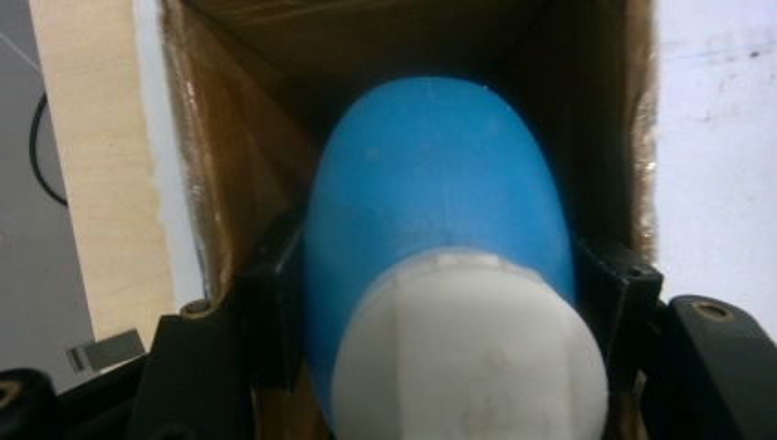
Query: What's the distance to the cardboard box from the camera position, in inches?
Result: 4.8 inches
